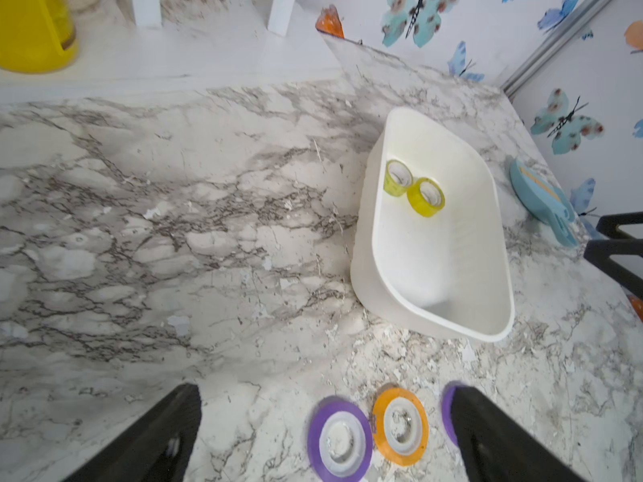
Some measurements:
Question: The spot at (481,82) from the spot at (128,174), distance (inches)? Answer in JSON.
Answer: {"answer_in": 29.8}

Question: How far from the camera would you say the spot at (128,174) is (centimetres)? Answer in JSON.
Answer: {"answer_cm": 22.5}

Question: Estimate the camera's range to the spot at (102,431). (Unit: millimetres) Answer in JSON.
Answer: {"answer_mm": 161}

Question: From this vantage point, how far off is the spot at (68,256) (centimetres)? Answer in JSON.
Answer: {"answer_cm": 18.8}

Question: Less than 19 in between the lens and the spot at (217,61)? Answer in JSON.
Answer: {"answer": true}

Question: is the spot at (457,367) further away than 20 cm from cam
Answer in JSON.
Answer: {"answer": true}

